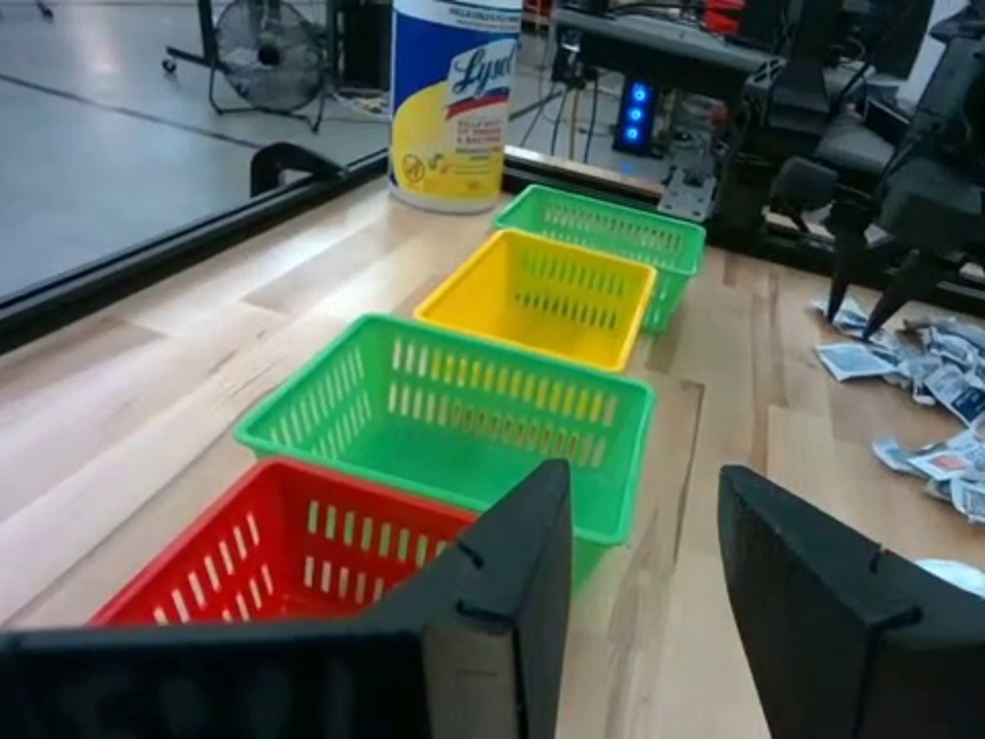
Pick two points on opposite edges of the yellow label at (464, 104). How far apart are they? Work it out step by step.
Actual span ≈ 9.9 cm
Edges: (393, 101), (506, 106)
Span in the image = √((506 − 393)² + (106 − 101)²) = 113 px
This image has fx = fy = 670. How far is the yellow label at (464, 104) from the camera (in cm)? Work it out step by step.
Distance from the camera = focal length × actual span ÷ span in the image = 670 × 9.9 ÷ 113 = 58.7 cm
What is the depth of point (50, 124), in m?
2.94
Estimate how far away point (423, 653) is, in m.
0.04
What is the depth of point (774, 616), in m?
0.08
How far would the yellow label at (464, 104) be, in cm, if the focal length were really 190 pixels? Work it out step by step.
Distance from the camera = focal length × actual span ÷ span in the image = 190 × 9.9 ÷ 113 = 16.6 cm
